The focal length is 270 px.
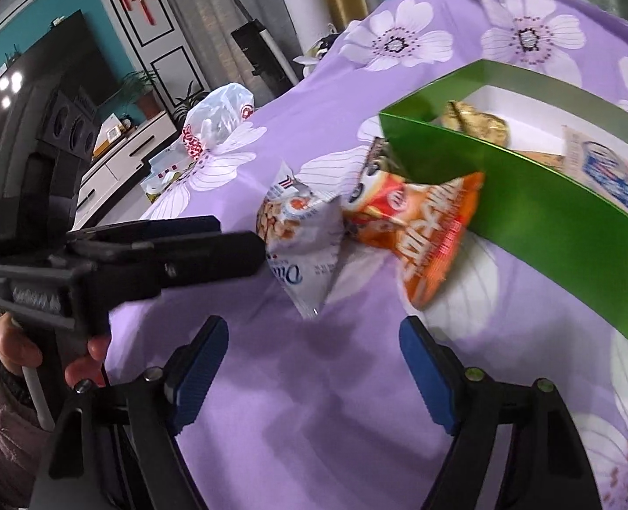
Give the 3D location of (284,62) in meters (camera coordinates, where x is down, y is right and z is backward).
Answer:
(-0.954, -0.151, -1.084)

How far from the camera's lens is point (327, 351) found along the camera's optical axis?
0.466 feet

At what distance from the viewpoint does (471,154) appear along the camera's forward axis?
0.121 metres

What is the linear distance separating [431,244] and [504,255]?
64 mm

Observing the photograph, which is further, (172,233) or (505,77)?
(505,77)

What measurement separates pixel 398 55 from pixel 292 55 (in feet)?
3.411

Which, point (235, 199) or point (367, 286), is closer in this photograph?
point (367, 286)

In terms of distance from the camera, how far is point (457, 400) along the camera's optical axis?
6.2 cm

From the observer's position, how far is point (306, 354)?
0.474 feet

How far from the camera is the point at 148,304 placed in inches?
7.83

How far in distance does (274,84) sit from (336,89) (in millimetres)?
1005

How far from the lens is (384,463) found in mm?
94

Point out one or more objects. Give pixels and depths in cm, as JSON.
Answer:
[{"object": "nut packet", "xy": [303, 234], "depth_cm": 14.9}, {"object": "orange packet", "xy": [425, 243], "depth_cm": 13.0}]

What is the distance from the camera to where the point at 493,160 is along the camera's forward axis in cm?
11.1

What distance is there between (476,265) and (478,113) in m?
0.117

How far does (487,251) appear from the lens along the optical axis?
14.9 centimetres

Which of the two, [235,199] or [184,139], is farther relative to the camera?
[184,139]

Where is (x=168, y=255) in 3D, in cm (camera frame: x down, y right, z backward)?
(0.1, -4.8, -8.0)
